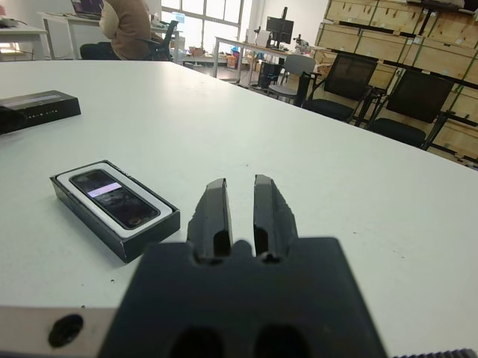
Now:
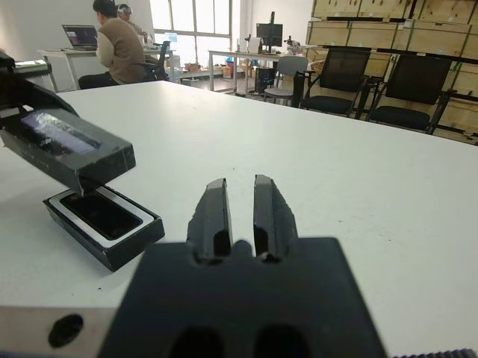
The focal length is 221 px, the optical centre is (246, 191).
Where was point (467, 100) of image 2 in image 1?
[463, 123]
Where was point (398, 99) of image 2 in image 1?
[398, 113]
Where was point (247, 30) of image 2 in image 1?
[257, 21]
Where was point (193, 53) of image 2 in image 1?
[199, 37]
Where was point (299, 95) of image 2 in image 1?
[302, 95]
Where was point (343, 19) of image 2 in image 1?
[355, 25]
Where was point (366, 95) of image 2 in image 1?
[367, 105]
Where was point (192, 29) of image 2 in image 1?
[201, 12]
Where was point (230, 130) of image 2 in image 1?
[241, 125]
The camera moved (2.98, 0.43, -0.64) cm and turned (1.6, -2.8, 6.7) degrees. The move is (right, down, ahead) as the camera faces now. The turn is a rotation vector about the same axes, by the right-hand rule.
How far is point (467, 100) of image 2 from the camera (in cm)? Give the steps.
Same point in image 1: (463, 123)
Lens distortion: too large to triangulate
Depth ≈ 185.1 cm
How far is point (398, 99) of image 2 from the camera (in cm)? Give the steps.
Same point in image 1: (398, 113)
Lens distortion: small
With the camera's turn undone = (398, 113) rotated by (-1.6, 2.8, -6.7) degrees = (402, 99)
Disparity in x = 402 - 398 = 4 px, too small to triangulate
Depth ≈ 209.5 cm
